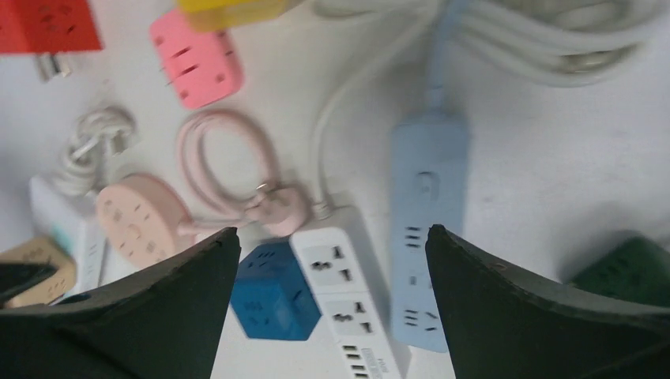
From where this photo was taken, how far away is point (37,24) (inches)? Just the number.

9.9

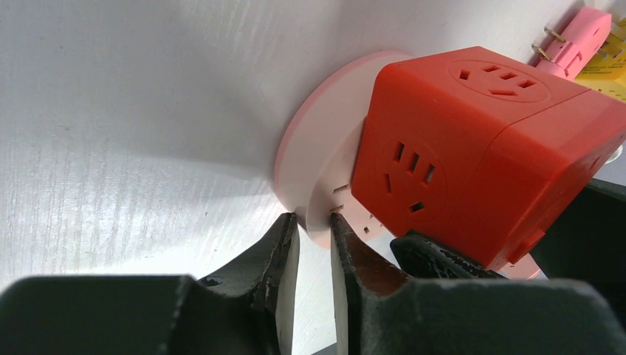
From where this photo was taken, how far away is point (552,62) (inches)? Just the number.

8.9

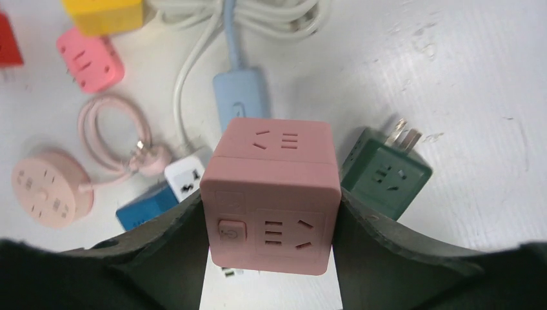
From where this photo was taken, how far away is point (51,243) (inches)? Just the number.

17.0

